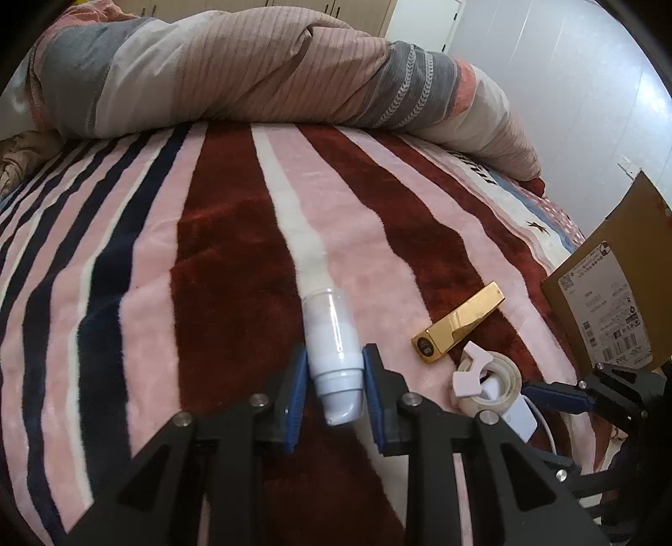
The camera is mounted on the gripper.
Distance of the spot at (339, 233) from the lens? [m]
0.186 m

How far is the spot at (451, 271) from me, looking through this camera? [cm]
18.8 cm

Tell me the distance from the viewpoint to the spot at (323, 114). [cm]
37.8 cm

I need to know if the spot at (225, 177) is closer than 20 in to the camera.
Yes

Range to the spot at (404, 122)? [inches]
15.8 in

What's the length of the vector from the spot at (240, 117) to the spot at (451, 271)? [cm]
41.0 cm

